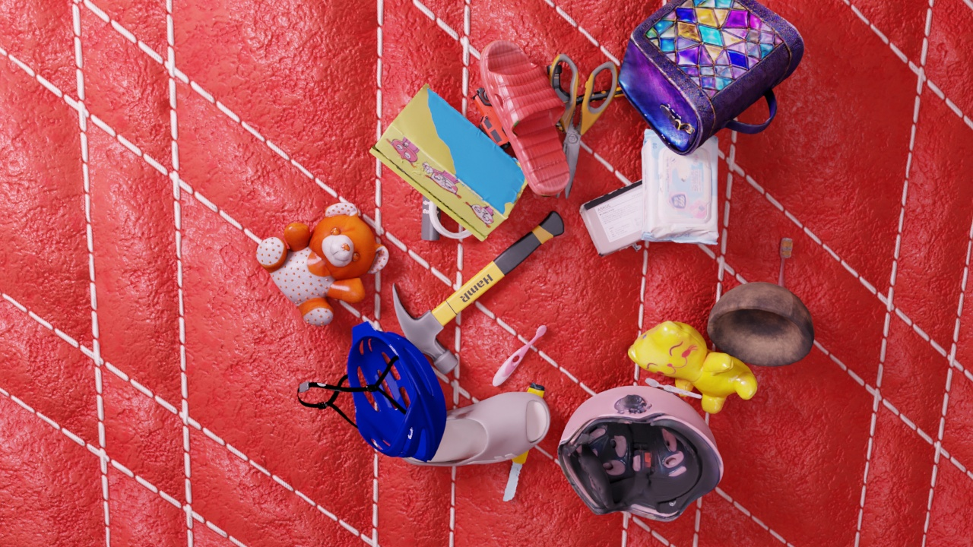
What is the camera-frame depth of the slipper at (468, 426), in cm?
115.5
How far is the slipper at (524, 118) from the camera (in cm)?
105.1
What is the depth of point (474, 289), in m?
1.127
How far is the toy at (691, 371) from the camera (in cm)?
115.5
